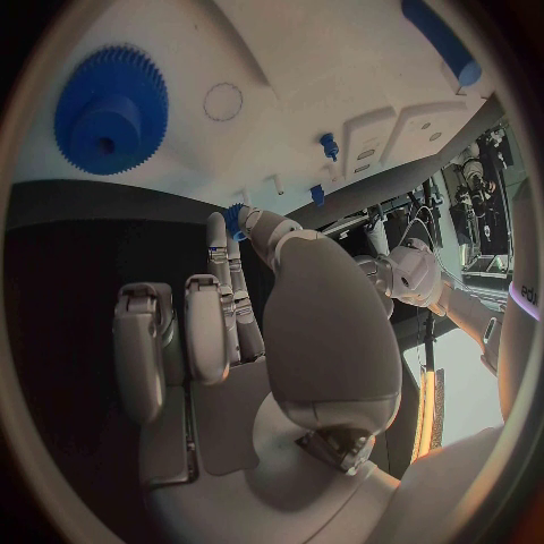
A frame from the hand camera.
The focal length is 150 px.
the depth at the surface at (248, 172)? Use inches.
5.7
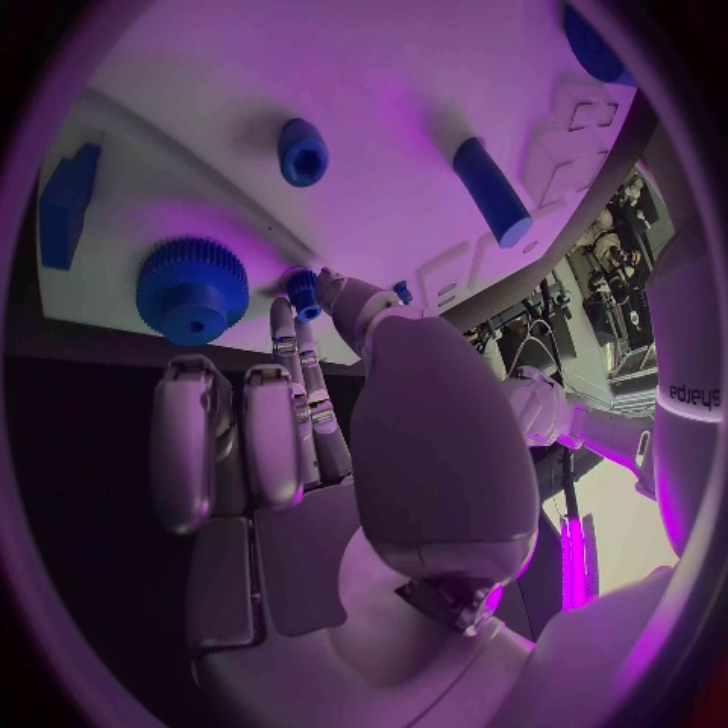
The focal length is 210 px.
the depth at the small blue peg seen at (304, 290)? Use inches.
4.9
